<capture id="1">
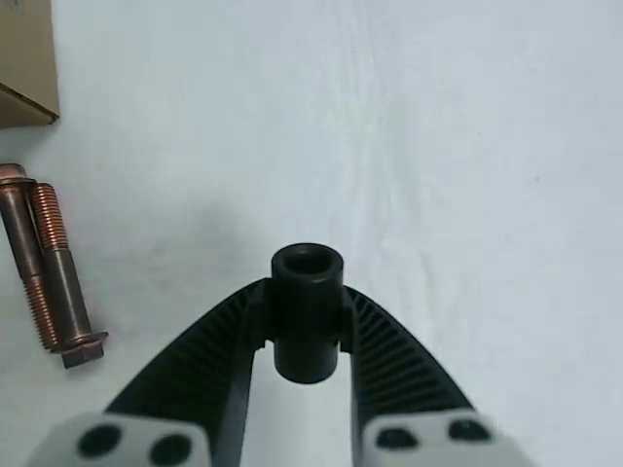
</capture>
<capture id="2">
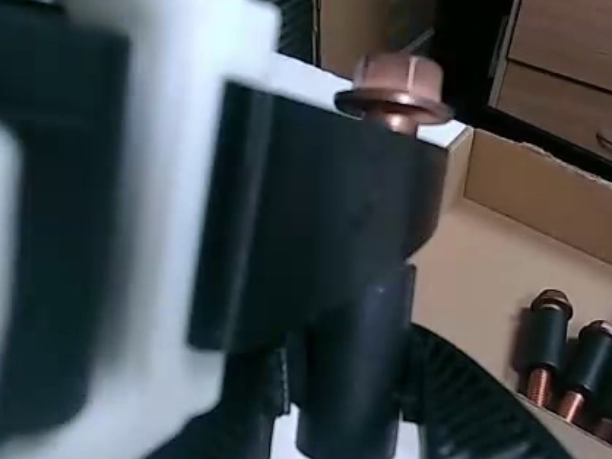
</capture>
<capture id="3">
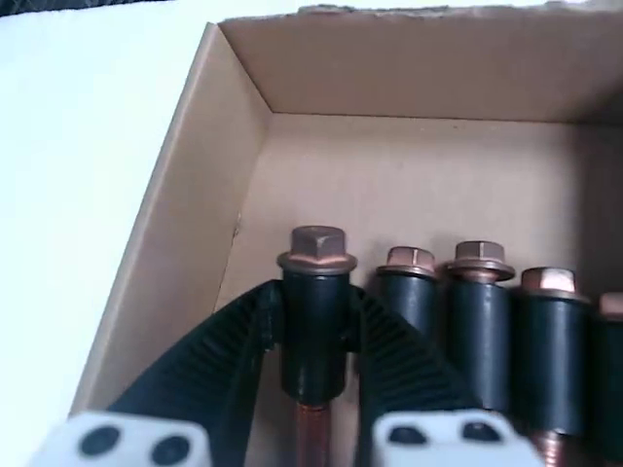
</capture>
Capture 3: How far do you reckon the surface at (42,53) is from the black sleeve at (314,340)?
25.7 centimeters

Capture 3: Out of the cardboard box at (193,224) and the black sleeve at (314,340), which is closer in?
the black sleeve

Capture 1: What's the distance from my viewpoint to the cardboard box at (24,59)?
15.9 centimeters

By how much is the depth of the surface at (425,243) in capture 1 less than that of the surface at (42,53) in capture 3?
8.4 centimeters

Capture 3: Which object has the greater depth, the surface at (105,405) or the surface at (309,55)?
the surface at (309,55)

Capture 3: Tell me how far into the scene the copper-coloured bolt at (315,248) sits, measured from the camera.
12.3 centimeters

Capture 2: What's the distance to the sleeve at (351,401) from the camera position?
12.3 centimeters

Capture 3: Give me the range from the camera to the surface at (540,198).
15.5 centimeters

